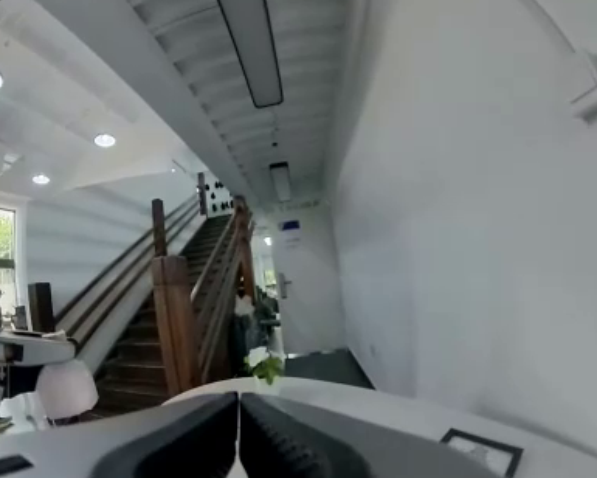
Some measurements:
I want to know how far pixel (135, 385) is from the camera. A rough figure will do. 5 feet
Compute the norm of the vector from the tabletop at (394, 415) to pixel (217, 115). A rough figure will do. 8 feet
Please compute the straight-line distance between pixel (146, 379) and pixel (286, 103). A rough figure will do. 10 feet
